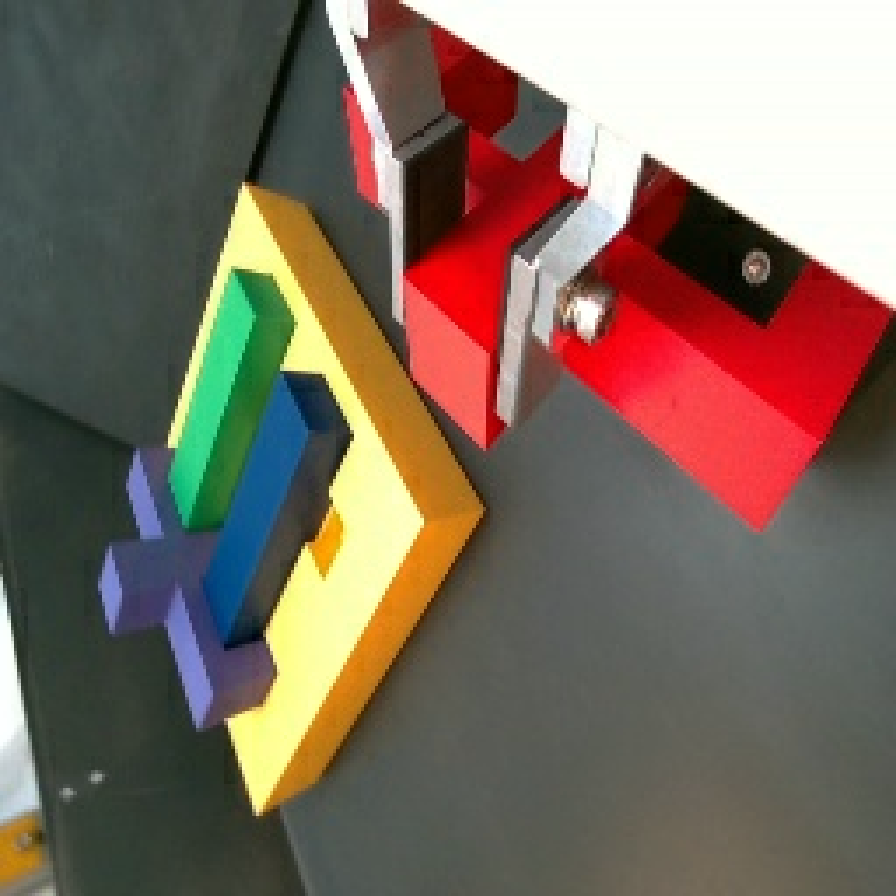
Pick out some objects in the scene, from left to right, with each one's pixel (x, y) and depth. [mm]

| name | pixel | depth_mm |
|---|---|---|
| purple block | [152, 579] | 342 |
| green block | [253, 327] | 314 |
| blue block | [281, 498] | 296 |
| yellow board | [404, 512] | 273 |

